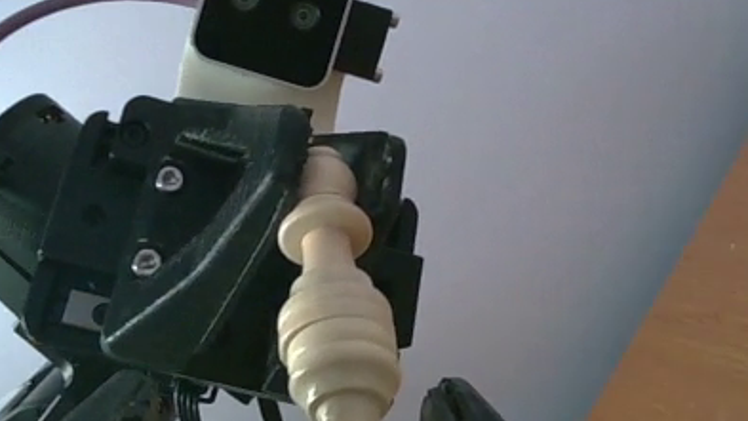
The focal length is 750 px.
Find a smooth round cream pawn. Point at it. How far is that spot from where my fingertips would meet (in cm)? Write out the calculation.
Where the fingertips would meet: pixel (298, 404), depth ~ 9.6 cm
Smooth round cream pawn: pixel (335, 320), depth ~ 10.1 cm
Forward = object depth - fingertip depth = 10.1 - 9.6 = 0.5 cm
Right of the fingertips ~ 0.5 cm
Down from the fingertips ~ -1.0 cm
Total distance = sqrt(forward**2 + right**2 + down**2) = sqrt(0.5**2 + 0.5**2 + (-1.0)**2) = 1.2 cm
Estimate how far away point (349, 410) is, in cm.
9.4
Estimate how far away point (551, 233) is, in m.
0.697
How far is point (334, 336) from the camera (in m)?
0.099
